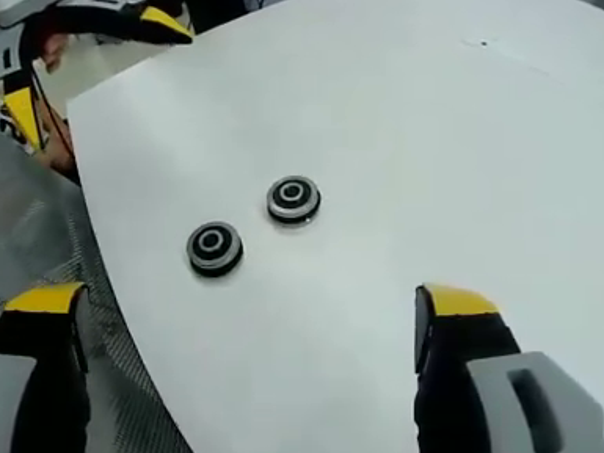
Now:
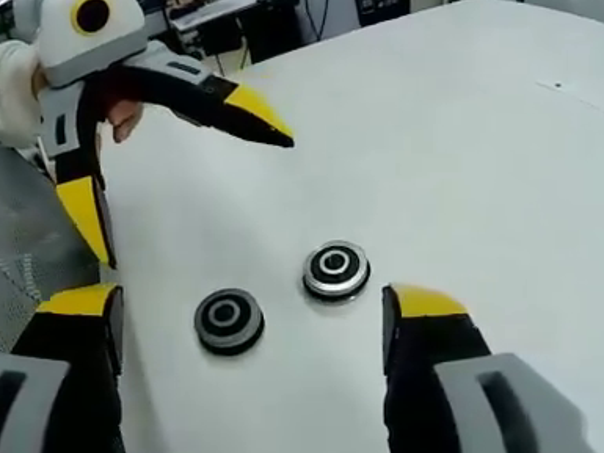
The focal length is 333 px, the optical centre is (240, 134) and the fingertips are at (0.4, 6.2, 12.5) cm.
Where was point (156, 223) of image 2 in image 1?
[129, 175]
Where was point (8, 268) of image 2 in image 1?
[9, 235]
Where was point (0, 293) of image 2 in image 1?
[9, 262]
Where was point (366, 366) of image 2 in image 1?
[335, 291]
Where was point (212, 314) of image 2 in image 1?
[201, 242]
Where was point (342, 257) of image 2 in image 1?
[298, 188]
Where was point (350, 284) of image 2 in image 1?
[305, 208]
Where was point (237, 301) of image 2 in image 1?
[220, 231]
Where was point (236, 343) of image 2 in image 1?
[222, 264]
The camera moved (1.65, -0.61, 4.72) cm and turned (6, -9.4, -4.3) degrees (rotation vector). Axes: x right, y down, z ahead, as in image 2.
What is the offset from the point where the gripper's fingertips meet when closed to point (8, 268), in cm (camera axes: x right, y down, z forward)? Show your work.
Same point in image 1: (9, 235)
Lens distortion: too large to triangulate
Depth ≈ 20.4 cm
Right of the camera ≈ -18.6 cm
Down from the camera ≈ 10.8 cm
From the fingertips = (right, down, depth) - fingertips = (-18.6, 10.8, 20.4) - (0.4, 6.2, 12.5) = (-19.0, 4.6, 7.9) cm
If I closed now, would that point be between the fingertips? no
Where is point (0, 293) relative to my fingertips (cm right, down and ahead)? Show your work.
Same point in image 1: (9, 262)
Lens distortion: too large to triangulate
Depth ≈ 18.1 cm
Right of the camera ≈ -18.1 cm
Down from the camera ≈ 12.0 cm
From the fingertips = (right, down, depth) - fingertips = (-18.1, 12.0, 18.1) - (0.4, 6.2, 12.5) = (-18.5, 5.8, 5.6) cm
If I closed now, would that point be between the fingertips? no
